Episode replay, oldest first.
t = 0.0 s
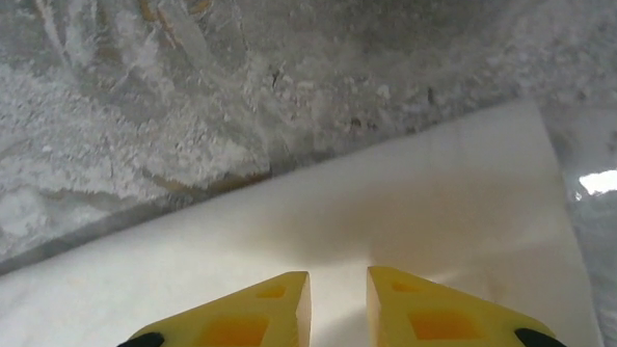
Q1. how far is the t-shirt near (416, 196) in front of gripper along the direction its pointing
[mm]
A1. ~11 millimetres.

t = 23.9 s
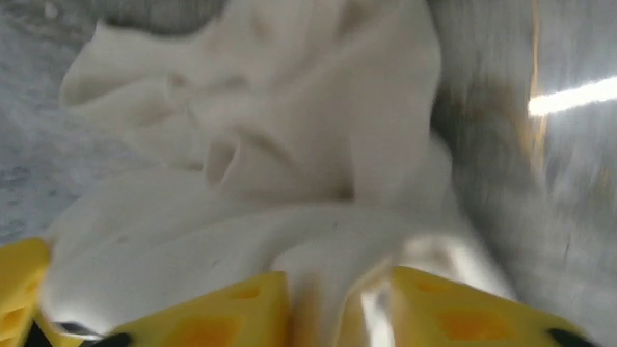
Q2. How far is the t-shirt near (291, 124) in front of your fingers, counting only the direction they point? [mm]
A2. ~62 millimetres.

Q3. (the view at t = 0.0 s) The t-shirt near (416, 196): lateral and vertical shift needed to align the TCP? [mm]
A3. Right: 18 millimetres, up: 18 millimetres.

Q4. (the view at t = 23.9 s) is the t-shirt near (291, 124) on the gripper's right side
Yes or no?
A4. No.

